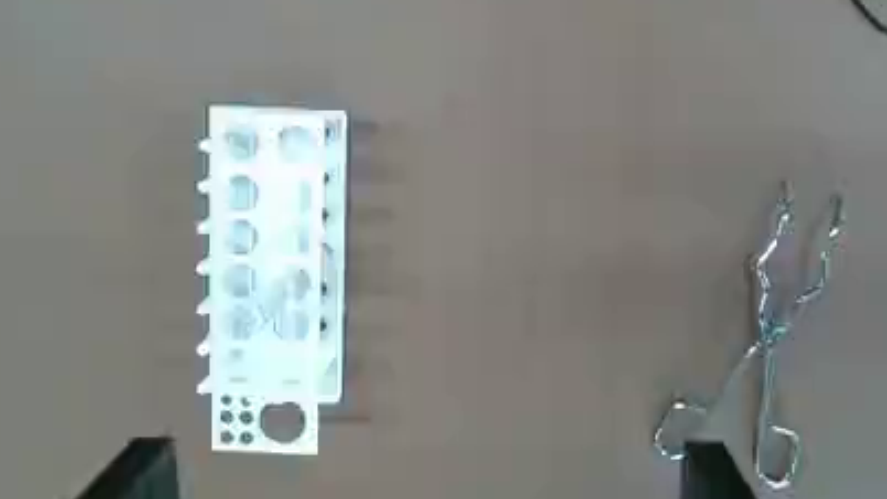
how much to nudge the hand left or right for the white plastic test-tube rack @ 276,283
left: 12.8 centimeters
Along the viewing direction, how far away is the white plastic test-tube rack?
54.5 centimeters
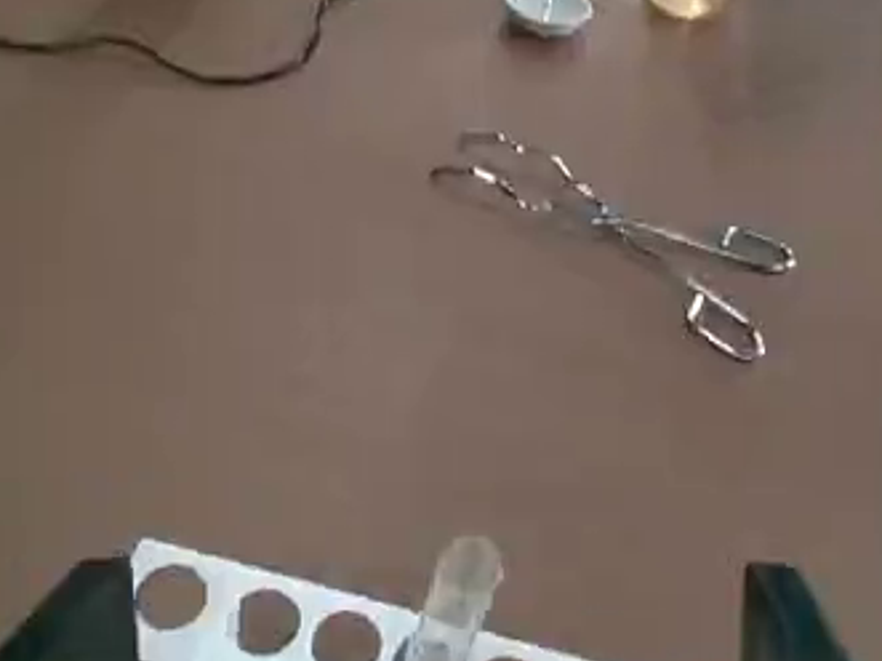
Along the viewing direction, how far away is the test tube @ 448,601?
30.8 centimeters
